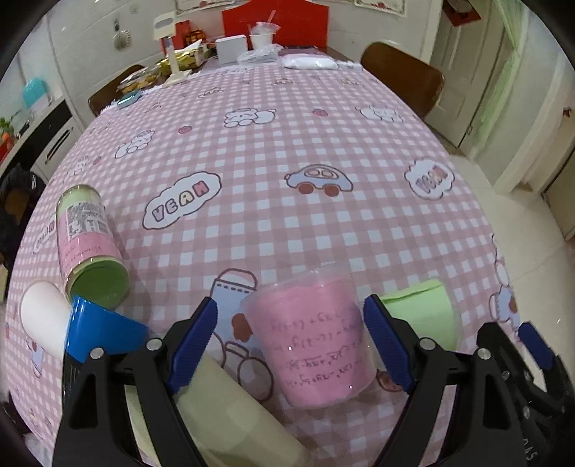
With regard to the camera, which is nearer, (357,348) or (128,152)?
(357,348)

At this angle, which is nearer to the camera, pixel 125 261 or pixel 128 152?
pixel 125 261

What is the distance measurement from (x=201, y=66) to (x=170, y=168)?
56.1 centimetres

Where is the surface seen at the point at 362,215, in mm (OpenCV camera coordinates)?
(69, -23, 200)

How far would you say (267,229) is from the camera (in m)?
0.193

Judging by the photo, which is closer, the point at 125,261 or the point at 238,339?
the point at 238,339

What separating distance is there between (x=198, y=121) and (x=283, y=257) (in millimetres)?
275

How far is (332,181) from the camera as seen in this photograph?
0.222 m

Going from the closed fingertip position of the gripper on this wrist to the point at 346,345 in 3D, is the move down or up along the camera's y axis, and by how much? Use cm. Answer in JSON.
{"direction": "down", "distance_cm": 1.8}

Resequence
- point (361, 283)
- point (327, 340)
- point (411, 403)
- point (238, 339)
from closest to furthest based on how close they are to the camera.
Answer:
point (411, 403) → point (327, 340) → point (238, 339) → point (361, 283)

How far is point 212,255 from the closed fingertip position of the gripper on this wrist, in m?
0.085

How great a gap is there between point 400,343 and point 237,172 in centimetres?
22.0

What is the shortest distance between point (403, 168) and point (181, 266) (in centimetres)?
26.4

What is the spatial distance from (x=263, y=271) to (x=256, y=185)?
0.094 metres

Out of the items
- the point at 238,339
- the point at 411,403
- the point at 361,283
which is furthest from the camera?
the point at 361,283

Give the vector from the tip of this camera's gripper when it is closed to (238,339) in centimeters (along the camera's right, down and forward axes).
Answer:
(-3.6, 3.7, 1.6)

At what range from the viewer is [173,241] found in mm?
188

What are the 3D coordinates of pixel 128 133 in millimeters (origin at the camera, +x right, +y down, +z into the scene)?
(-311, -206, 308)

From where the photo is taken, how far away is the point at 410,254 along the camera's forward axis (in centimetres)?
17.9

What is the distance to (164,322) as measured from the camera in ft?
0.494

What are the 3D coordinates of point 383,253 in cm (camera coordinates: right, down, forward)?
(8.2, 1.1, 18.0)

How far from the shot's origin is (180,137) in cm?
27.8

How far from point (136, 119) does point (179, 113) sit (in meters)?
0.131

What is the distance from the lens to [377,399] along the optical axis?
121mm

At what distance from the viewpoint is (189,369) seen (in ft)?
0.244

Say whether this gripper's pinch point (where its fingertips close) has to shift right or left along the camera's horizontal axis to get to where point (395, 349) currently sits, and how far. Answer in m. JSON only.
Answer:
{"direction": "right", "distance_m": 0.044}

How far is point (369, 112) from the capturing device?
1.001ft
